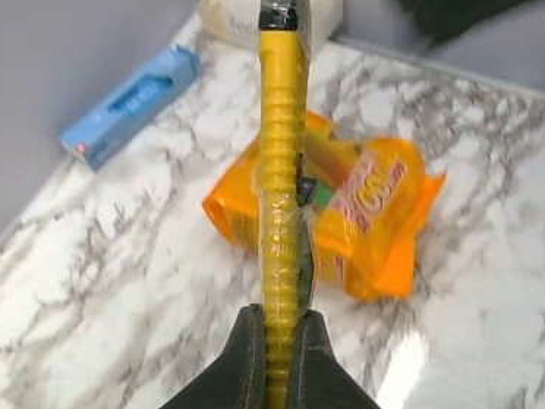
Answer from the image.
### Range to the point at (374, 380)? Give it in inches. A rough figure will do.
Estimated at 18 in.

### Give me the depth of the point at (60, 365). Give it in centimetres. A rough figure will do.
Looks like 50 cm.

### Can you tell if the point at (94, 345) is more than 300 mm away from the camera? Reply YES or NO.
YES.

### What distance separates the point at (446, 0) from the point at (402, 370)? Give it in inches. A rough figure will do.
roughly 16 in

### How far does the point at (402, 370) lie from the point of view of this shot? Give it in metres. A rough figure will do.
Estimated at 0.45 m.

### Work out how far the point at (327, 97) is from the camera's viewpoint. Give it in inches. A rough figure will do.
25 in or so.

